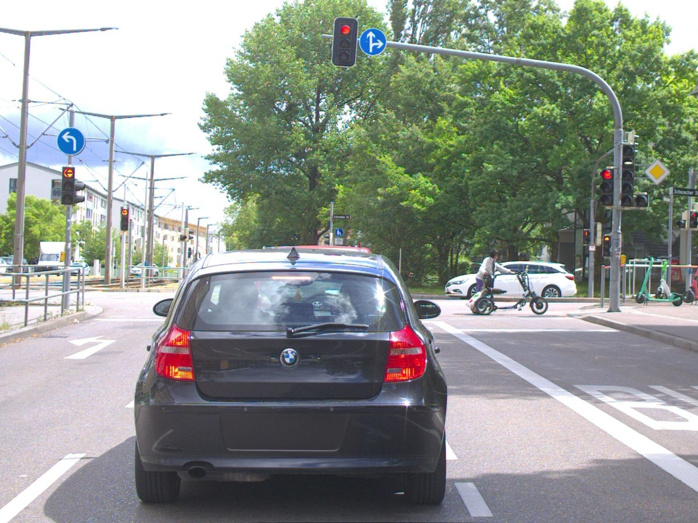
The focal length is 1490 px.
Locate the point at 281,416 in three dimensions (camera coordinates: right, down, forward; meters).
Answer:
(-0.34, 0.77, 7.40)

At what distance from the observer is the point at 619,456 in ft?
34.6

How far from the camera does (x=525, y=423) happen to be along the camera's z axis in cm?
1239

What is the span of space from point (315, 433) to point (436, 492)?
864 millimetres

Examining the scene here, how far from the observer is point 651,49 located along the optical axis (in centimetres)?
5918

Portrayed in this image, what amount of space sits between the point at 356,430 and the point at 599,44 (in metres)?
55.5

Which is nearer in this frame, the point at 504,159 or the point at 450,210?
the point at 504,159

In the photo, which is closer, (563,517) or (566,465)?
(563,517)

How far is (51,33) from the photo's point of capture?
5579 centimetres

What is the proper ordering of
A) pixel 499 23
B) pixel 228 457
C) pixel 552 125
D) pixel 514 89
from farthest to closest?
pixel 499 23
pixel 514 89
pixel 552 125
pixel 228 457

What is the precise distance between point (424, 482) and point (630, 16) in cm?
5701

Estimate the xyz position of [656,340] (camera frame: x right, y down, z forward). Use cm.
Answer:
(491, 125, 2386)

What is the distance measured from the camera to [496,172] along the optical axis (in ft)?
197

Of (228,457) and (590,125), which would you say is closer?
(228,457)

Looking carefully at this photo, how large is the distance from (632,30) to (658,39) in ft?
3.83

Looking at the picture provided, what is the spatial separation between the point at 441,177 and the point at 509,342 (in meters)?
45.3

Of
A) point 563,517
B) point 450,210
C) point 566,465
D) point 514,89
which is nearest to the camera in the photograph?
point 563,517

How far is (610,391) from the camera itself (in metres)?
15.5

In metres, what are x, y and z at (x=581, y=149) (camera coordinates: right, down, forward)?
(9.23, -4.43, 59.21)

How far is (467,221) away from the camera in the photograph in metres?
73.1

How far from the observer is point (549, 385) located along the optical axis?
1602 centimetres

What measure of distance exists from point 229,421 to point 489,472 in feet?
8.75

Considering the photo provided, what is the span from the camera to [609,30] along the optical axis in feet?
201
